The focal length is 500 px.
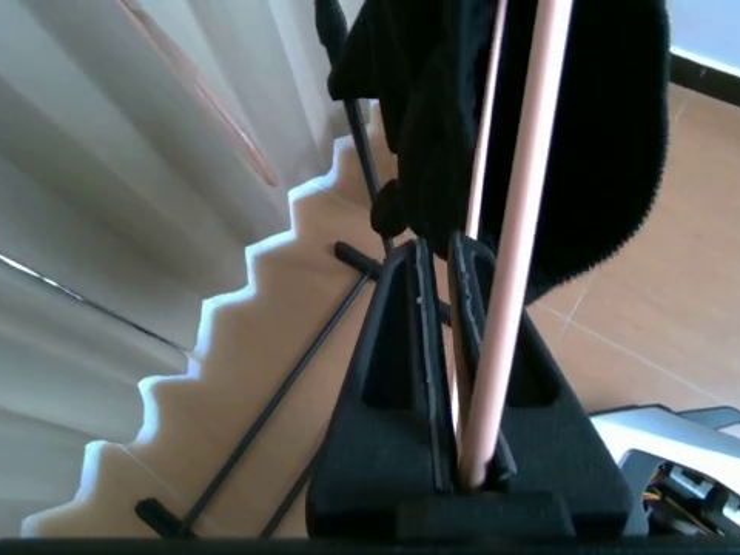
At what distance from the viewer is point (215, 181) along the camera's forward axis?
1162 mm

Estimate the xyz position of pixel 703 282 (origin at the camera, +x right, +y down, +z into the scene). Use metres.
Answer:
(0.822, 0.013, 1.190)

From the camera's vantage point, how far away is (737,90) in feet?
4.43

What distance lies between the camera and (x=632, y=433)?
842mm

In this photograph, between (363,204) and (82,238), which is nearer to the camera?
(82,238)

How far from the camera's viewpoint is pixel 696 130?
136.8 centimetres

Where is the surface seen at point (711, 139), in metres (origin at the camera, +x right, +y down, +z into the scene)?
(0.956, -0.387, 1.350)

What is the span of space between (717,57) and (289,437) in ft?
4.98

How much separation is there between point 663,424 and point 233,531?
913 mm

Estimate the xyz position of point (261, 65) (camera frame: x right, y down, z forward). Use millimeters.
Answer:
(-233, -459, 1104)

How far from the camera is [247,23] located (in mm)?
1013

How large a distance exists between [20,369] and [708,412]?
1246 millimetres

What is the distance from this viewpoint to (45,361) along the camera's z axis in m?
0.99

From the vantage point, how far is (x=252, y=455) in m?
1.19

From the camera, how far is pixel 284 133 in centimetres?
130.8

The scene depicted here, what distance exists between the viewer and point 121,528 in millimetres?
1166

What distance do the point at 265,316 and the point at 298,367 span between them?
6.72 inches

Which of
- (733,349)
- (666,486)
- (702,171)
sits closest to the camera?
(666,486)

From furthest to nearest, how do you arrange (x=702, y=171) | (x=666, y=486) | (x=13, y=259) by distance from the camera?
(x=702, y=171) > (x=666, y=486) > (x=13, y=259)

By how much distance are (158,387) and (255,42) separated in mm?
853

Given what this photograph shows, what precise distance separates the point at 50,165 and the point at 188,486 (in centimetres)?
76.0

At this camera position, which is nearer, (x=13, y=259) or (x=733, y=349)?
(x=13, y=259)
